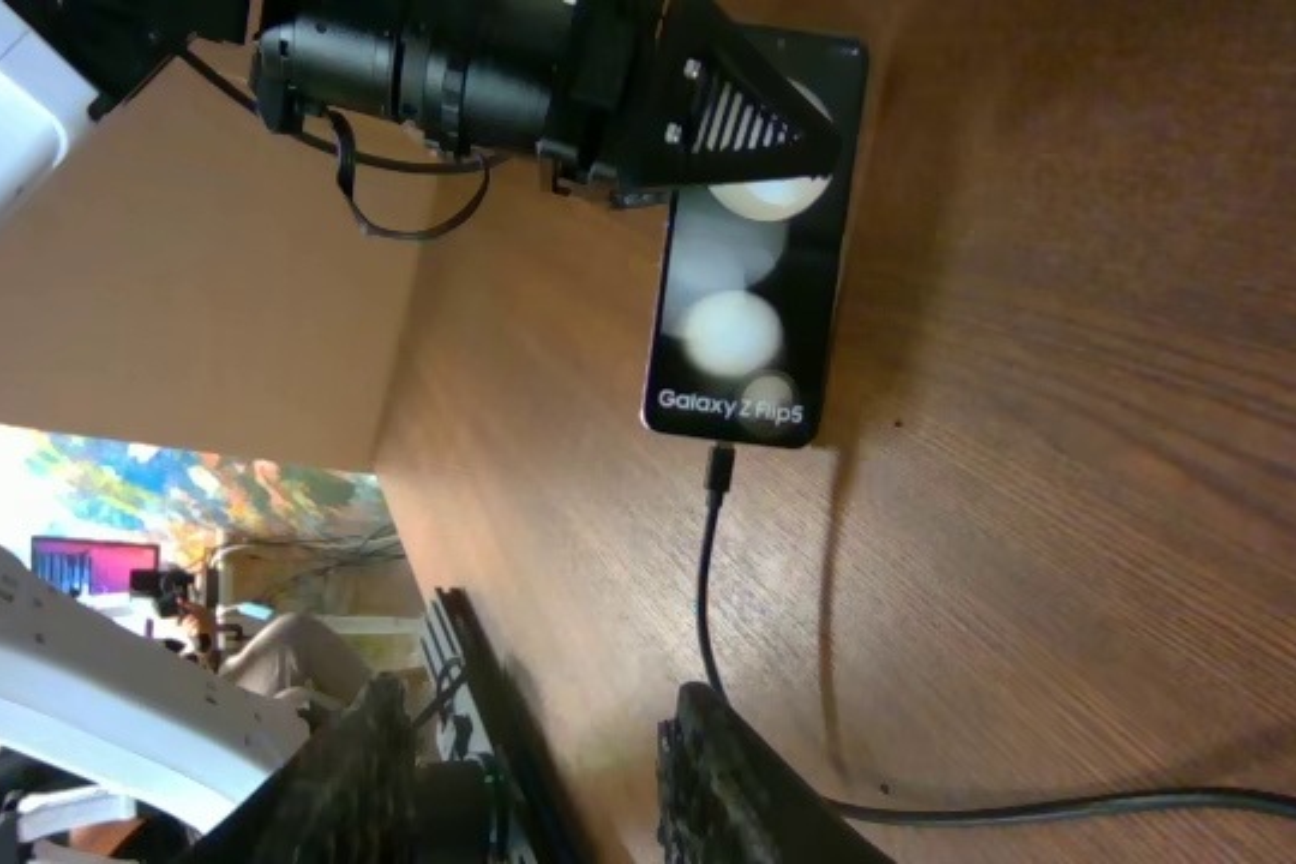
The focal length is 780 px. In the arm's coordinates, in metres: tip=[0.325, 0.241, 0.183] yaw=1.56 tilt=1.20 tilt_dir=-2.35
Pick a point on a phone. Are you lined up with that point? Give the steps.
Phone: pixel (757, 231)
Going straight down, the gripper lands at: (1279, 691)
Offset right in the image ~ -0.108 m
Offset up in the image ~ 0.164 m
Image right, in the arm's axes = (cos(yaw), sin(yaw)) = (cos(1.56), sin(1.56)) = (0.011, 1.000)
Image up, in the arm's axes = (-sin(yaw), cos(yaw)) = (-1.000, 0.011)
Move = offset right * image right + offset up * image up = -0.108 * (0.011, 1.000) + 0.164 * (-1.000, 0.011) = (-0.165, -0.106) m
Goal = tip + move = (0.325, 0.241) + (-0.165, -0.106) = (0.160, 0.135) m
Distance to move = sqrt((-0.165)**2 + (-0.106)**2) = 0.196 m
Lined up (within 0.02 m)? 0.196 >= 0.02, so no
